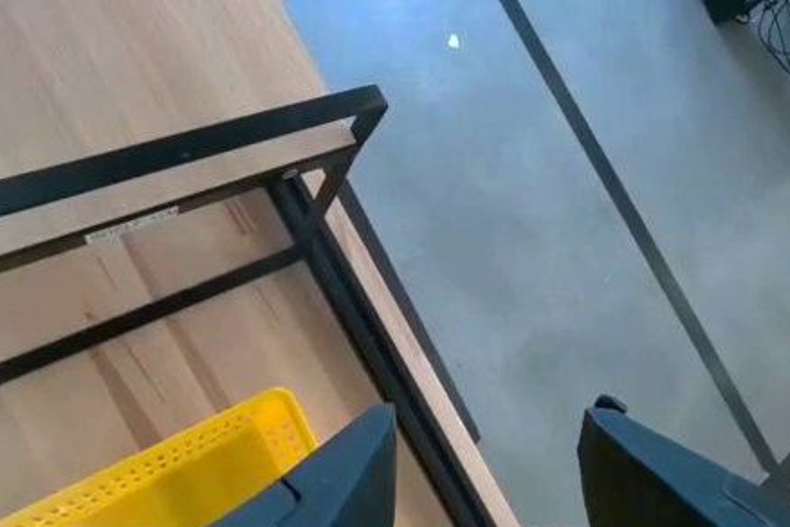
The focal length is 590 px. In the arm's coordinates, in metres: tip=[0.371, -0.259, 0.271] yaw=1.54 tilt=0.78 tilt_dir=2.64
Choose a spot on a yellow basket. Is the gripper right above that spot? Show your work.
Yellow basket: pixel (150, 499)
Going straight down, the gripper lands at: (261, 489)
Gap right in the image ≈ -0.060 m
Gap up in the image ≈ -0.008 m
Image right, in the arm's axes = (cos(yaw), sin(yaw)) = (cos(1.54), sin(1.54)) = (0.031, 1.000)
Image up, in the arm's axes = (-sin(yaw), cos(yaw)) = (-1.000, 0.031)
Move = gap right × image right + gap up × image up = -0.060 × (0.031, 1.000) + (-0.008) × (-1.000, 0.031) = (0.006, -0.060) m
Goal = tip + move = (0.371, -0.259) + (0.006, -0.060) = (0.377, -0.319) m
Length of the move = √(0.006² + (-0.060)²) = 0.060 m
Lined up (within 0.02 m)? 0.060 ≥ 0.02, so no
